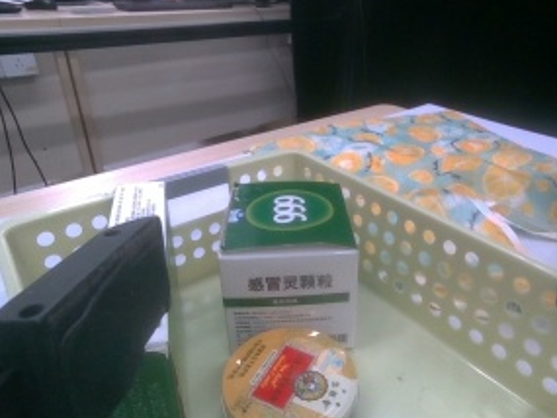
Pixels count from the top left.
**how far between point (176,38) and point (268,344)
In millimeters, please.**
Approx. 1104 millimeters.

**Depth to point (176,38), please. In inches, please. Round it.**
Approx. 46 inches.

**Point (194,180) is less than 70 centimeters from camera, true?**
Yep.

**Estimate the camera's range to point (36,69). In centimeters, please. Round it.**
Approx. 131 centimeters.

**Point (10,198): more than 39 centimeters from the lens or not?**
Yep.

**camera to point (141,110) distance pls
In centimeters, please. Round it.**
Approx. 157 centimeters.

